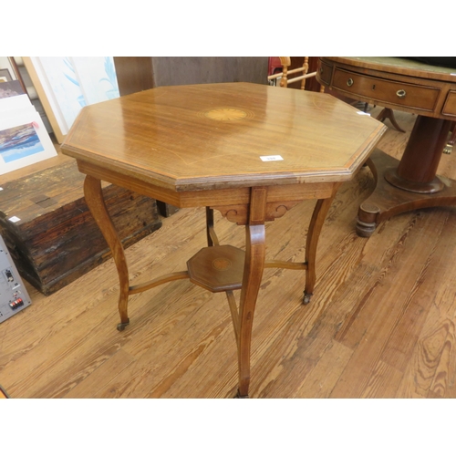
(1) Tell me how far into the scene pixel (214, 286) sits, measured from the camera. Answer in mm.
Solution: 1484mm
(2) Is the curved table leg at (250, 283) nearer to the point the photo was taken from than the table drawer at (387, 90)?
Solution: Yes
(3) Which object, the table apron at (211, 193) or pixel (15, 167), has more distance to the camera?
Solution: Pixel (15, 167)
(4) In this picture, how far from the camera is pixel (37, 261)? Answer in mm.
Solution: 1616mm
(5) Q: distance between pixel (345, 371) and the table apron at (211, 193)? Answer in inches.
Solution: 30.5in
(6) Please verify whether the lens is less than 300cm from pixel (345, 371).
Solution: Yes
